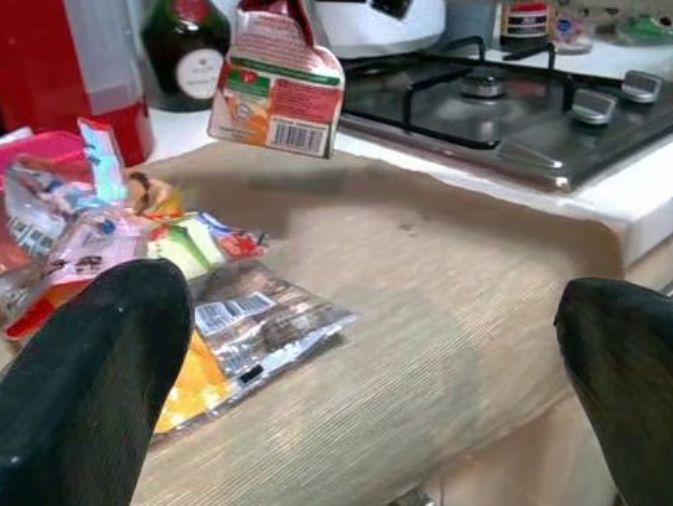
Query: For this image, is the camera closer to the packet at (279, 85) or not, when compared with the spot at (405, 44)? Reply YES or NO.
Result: YES
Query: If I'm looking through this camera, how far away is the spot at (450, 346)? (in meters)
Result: 0.271 meters
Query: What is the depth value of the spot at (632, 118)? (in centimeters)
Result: 48.9 centimeters
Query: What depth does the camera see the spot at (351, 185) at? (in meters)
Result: 0.426 meters
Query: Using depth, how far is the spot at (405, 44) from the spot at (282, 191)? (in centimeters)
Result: 28.4 centimeters
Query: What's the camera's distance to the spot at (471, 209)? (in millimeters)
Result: 384 millimeters
